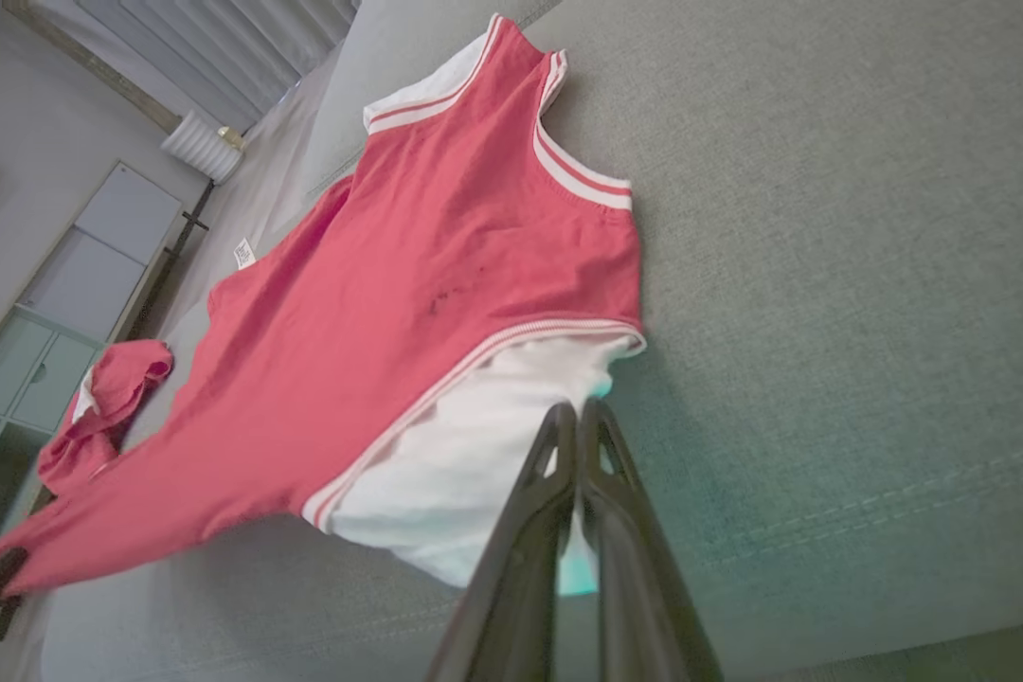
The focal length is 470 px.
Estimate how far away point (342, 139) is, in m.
0.662
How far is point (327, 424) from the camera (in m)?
0.234
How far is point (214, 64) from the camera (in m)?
3.207
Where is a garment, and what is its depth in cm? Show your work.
Position in the image: (457, 257)
Edges: (104, 573), (584, 168)
Size in pixels = sqrt((584 - 104)^2 + (573 - 168)^2) = 628 px
Physical size ≈ 33.7 cm
Distance = focal length * physical size / size in pixels = 470 * 33.7 / 628 = 25.2 cm
